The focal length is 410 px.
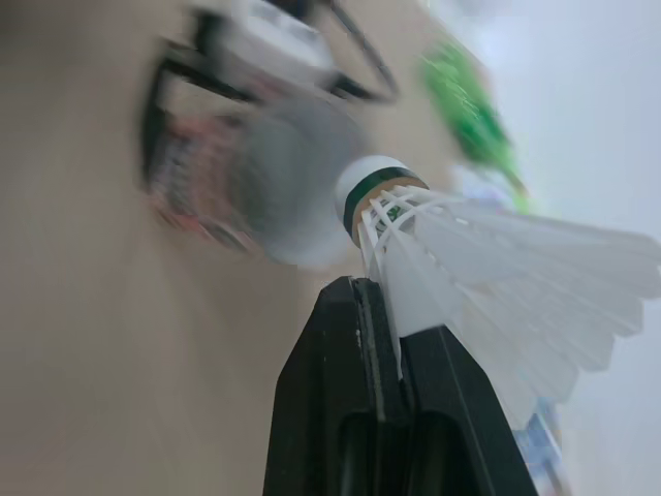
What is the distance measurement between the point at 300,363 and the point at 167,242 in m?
0.219

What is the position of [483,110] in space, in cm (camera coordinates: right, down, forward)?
(21.8, -20.0, 57.5)

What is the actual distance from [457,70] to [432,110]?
0.206 ft

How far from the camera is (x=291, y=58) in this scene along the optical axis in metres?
0.192

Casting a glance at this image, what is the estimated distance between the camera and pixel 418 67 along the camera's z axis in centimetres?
58.7

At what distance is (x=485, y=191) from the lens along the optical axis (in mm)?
563

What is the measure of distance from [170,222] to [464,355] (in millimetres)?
234

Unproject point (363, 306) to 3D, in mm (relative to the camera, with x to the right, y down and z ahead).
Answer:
(5, 10, 72)

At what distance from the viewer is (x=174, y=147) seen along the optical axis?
22.2cm

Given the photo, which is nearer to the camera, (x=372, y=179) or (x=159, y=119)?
(x=372, y=179)

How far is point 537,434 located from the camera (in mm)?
478

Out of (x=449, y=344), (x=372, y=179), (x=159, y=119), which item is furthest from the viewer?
(x=159, y=119)

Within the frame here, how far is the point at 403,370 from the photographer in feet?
0.204

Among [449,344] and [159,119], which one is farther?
[159,119]

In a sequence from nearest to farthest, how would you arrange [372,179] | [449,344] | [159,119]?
[449,344] → [372,179] → [159,119]

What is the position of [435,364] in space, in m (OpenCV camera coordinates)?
(0.016, 0.018, 0.062)

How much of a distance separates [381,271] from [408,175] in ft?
0.153

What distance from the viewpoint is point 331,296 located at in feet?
0.247

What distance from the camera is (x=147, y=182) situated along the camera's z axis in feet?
0.766

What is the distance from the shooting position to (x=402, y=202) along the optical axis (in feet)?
0.339

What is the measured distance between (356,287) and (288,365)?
0.79 inches

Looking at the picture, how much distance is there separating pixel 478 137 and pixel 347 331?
0.580 meters
